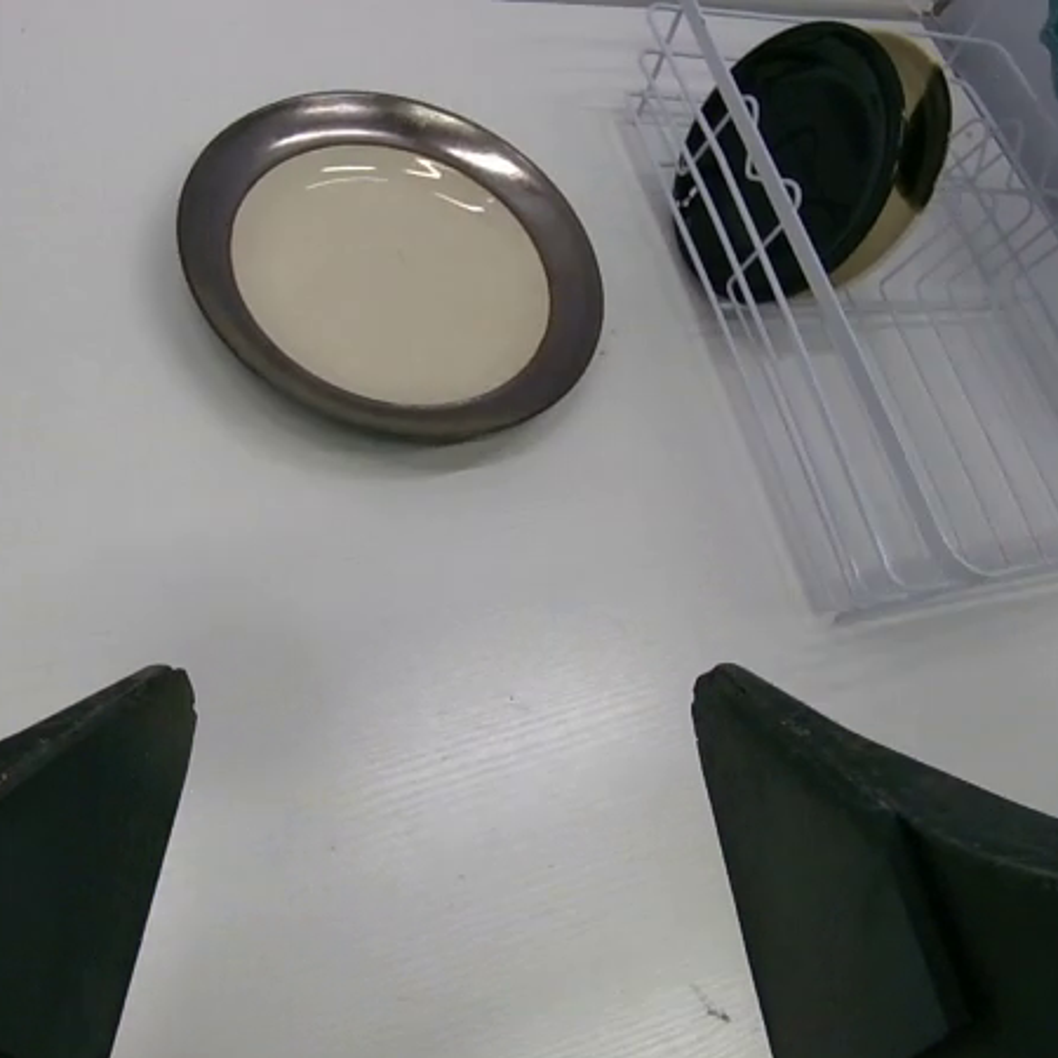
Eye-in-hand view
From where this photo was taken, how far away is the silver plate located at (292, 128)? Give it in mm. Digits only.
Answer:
487
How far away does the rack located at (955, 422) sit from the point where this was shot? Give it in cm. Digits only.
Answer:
59.3
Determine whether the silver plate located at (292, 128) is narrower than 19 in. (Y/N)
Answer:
Y
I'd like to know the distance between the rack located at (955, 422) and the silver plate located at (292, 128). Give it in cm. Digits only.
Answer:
44.4
